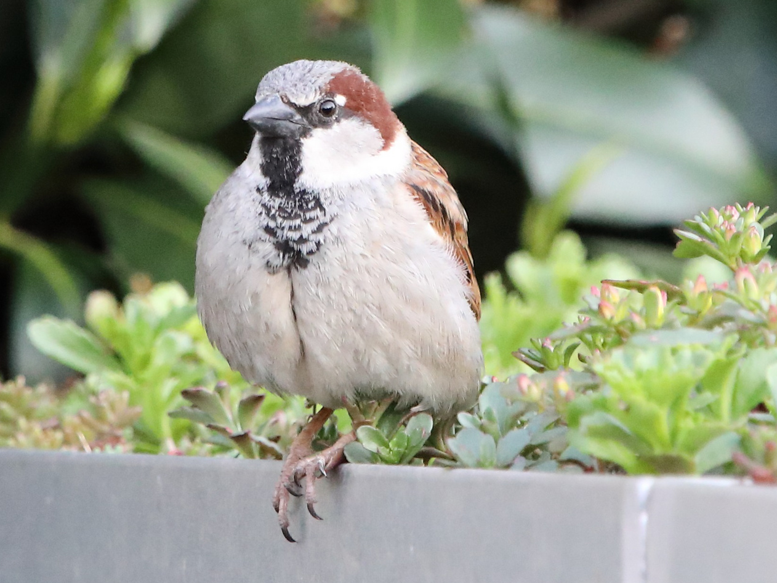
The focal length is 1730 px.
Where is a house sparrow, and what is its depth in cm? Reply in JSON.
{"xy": [338, 263], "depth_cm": 31.5}
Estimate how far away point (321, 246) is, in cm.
31.8
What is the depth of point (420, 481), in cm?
25.2
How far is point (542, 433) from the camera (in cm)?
26.5
